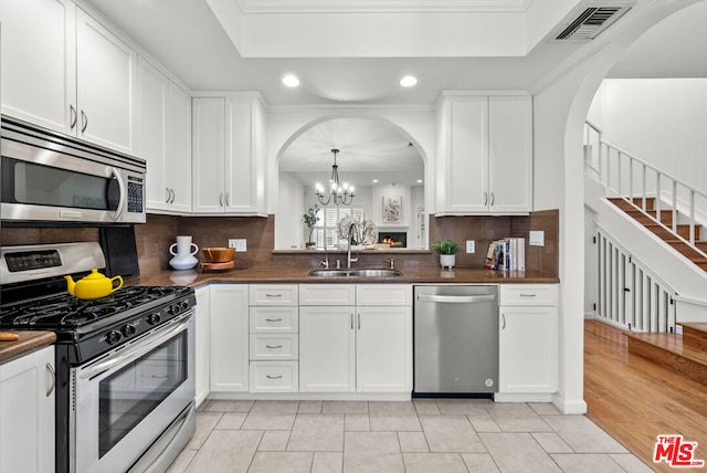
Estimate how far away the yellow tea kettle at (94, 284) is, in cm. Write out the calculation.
Edges: (67, 290), (122, 277)
Actual size: about 25.3 cm
Size in pixels = sqrt((122 - 67)^2 + (290 - 277)^2) = 57 px
Focal length: about 370 px
Depth = focal length * actual size / size in pixels = 370 * 25.3 / 57 = 164.2 cm
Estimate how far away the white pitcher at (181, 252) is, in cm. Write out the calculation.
Edges: (183, 235), (183, 270)
Actual size: about 29.2 cm
Size in pixels = 270 - 235 = 35 px
Depth = focal length * actual size / size in pixels = 370 * 29.2 / 35 = 308.7 cm
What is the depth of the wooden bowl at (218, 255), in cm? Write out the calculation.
Edges: (202, 253), (235, 253)
Actual size: about 26.4 cm
Size in pixels = 235 - 202 = 33 px
Depth = focal length * actual size / size in pixels = 370 * 26.4 / 33 = 296.0 cm
